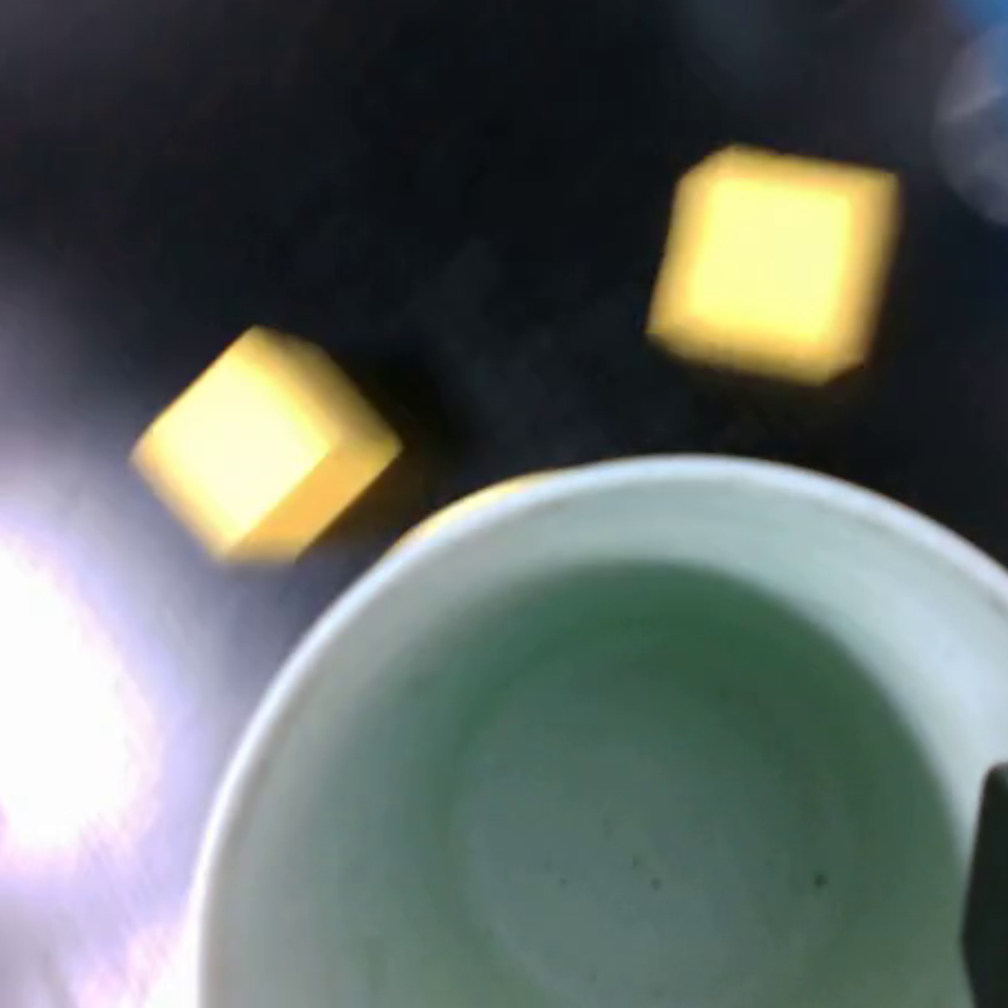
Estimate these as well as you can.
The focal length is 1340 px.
Width of the yellow cube at (267, 447) please.
A) 1.3 cm B) 11.8 cm C) 5.7 cm D) 2.8 cm
=> C
